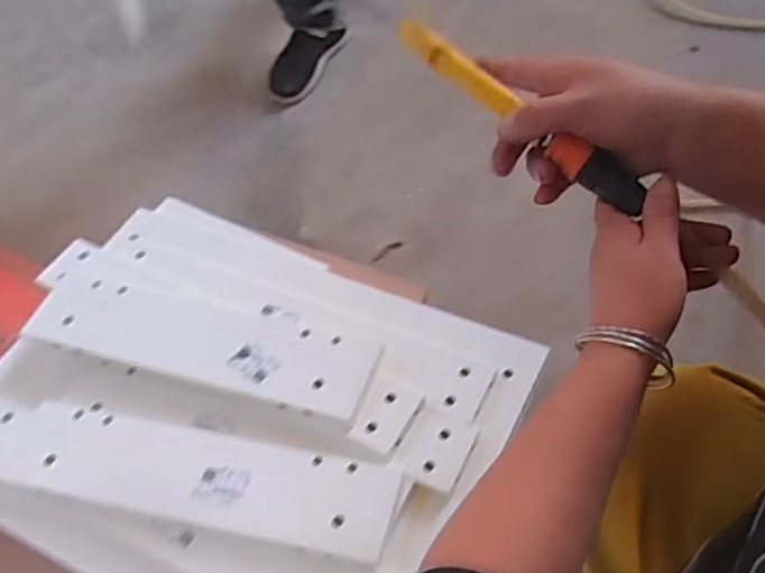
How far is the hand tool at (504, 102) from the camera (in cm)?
41.8
